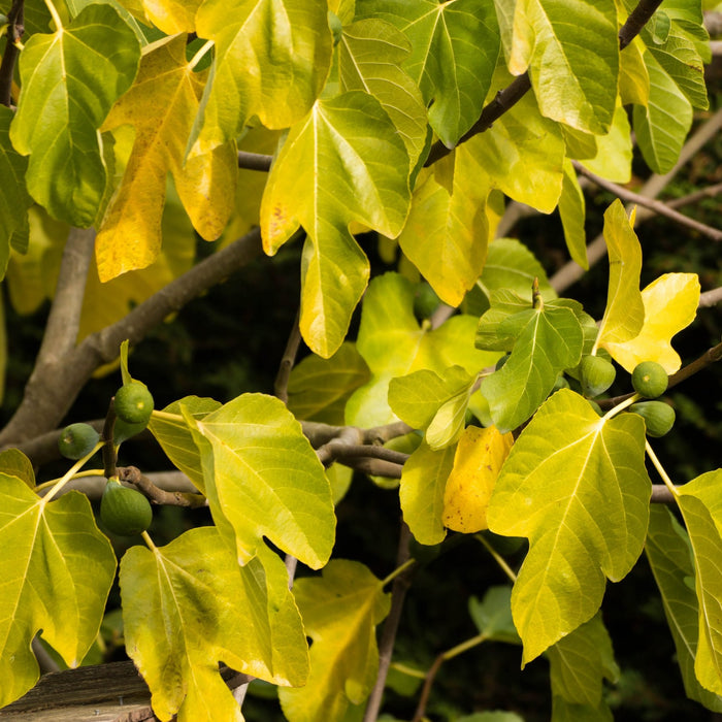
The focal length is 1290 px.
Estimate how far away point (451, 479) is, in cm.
78.1
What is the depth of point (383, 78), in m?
0.699
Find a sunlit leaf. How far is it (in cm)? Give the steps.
Location: (571, 513)
Opposite edges: (534, 657), (590, 405)
Span in pixels = √((590 − 534)² + (657 − 405)²) = 258 px
Physical span ≈ 14.1 cm
Depth = focal length × physical span / span in pixels = 1290 × 14.1 / 258 = 70.5 cm
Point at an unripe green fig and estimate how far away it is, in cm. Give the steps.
Location: (125, 510)
Opposite edges: (105, 486), (144, 530)
Span in pixels = √((144 − 105)² + (530 − 486)²) = 59 px
Physical span ≈ 3.1 cm
Depth = focal length × physical span / span in pixels = 1290 × 3.1 / 59 = 67.8 cm
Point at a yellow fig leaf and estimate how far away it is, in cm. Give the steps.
Location: (158, 157)
Opposite edges: (145, 266), (181, 35)
Span in pixels = √((181 − 145)² + (266 − 35)²) = 234 px
Physical span ≈ 13.3 cm
Depth = focal length × physical span / span in pixels = 1290 × 13.3 / 234 = 73.3 cm
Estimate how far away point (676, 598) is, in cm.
87.8
